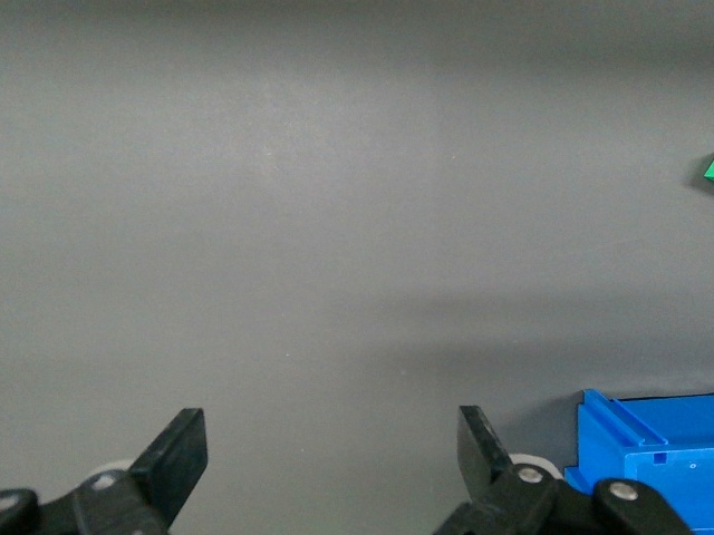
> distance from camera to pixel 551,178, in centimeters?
54 centimetres
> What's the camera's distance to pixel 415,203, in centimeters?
55 centimetres
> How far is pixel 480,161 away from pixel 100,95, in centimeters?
49 centimetres
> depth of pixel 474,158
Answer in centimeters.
54 centimetres
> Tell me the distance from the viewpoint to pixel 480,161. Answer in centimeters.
54 centimetres
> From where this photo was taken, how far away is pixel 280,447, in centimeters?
62 centimetres
